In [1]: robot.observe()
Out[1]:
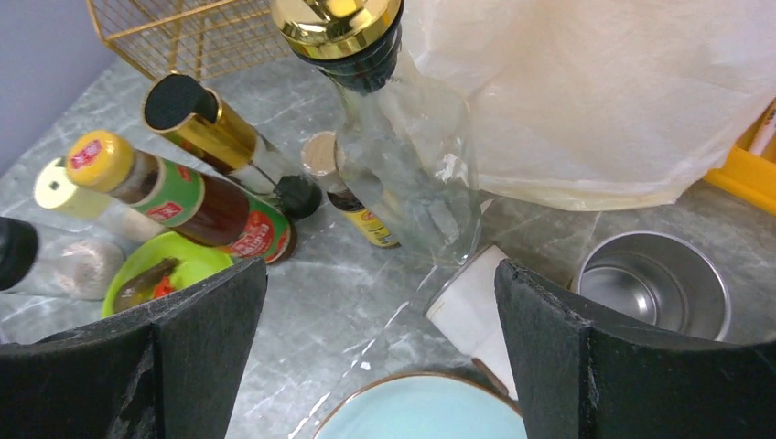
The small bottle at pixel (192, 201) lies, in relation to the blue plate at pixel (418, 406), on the left side of it in the image.
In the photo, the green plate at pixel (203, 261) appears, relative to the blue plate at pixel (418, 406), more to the left.
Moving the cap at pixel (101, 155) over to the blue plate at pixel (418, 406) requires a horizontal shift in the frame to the right.
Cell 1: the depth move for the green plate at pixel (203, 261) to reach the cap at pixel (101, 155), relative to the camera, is closer
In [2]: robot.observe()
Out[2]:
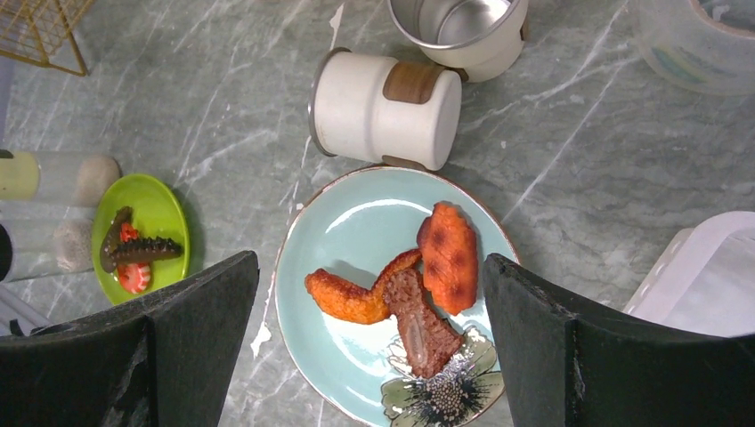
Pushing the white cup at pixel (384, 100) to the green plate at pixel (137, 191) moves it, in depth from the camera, farther
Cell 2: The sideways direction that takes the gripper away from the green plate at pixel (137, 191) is right.
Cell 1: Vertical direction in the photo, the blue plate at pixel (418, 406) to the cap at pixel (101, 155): up.
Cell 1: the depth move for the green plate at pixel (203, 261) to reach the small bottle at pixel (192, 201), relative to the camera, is closer
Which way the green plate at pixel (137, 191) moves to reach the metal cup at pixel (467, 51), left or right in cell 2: right.
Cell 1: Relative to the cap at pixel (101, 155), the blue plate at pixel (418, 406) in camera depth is farther.
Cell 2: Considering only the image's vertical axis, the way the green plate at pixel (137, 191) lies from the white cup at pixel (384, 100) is down.
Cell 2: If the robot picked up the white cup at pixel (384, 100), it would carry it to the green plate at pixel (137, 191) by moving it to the left in the frame.
